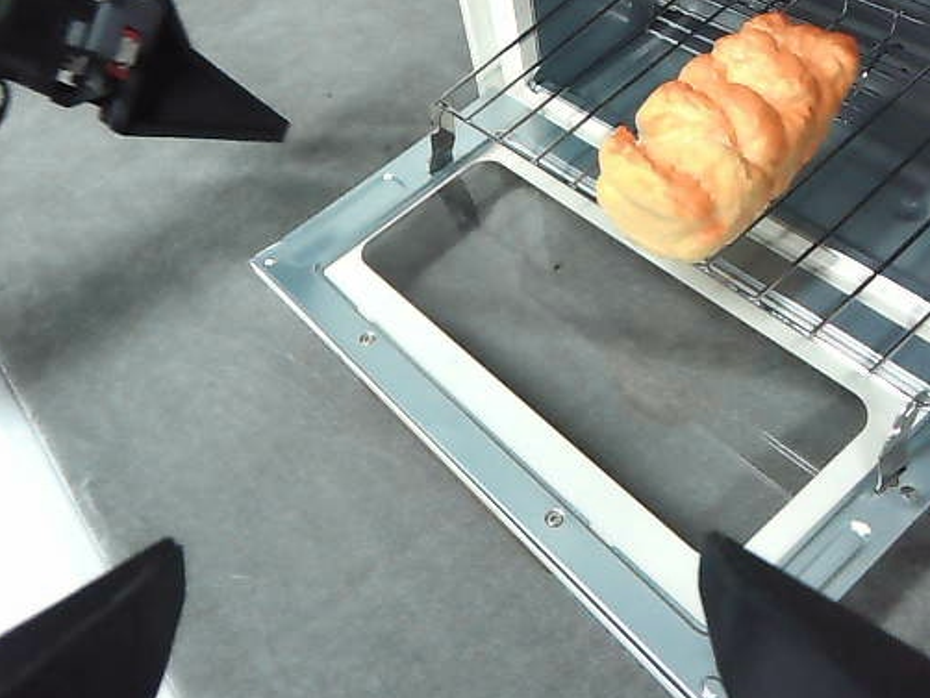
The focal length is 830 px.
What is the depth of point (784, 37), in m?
0.308
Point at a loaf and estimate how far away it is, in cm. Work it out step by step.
Location: (725, 137)
Edge pixels: (626, 235), (829, 32)
Apparent size = √((829 − 626)² + (235 − 32)²) = 287 px
Real size ≈ 10.2 cm
Depth = focal length × real size ÷ apparent size = 830 × 10.2 ÷ 287 = 29.5 cm
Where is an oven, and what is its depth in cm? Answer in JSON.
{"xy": [786, 393], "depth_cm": 36.3}
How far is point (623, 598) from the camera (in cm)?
30.4
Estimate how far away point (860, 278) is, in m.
0.332
